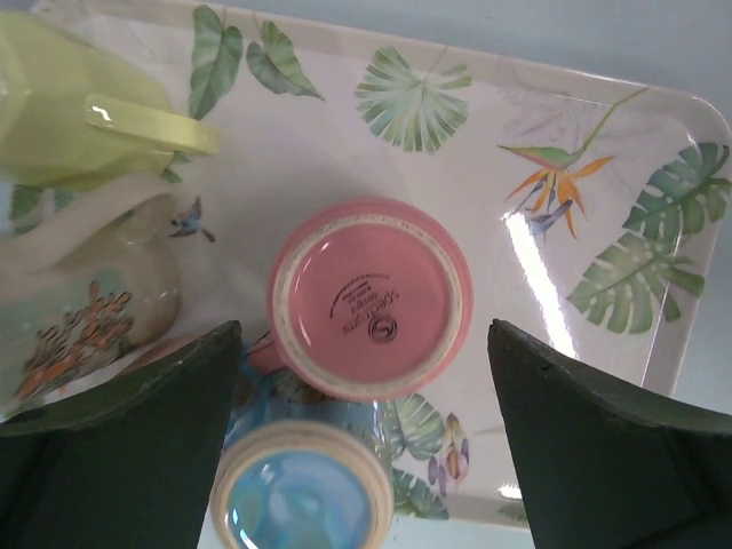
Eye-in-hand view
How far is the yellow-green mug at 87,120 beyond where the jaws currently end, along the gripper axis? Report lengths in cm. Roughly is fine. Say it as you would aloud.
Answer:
ten centimetres
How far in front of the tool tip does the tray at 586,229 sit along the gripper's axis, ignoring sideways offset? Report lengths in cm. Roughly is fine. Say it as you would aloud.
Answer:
thirteen centimetres
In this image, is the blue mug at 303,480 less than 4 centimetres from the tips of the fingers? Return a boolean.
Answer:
false
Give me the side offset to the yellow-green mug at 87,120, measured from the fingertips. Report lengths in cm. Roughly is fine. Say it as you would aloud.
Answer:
thirteen centimetres left
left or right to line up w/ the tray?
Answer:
right
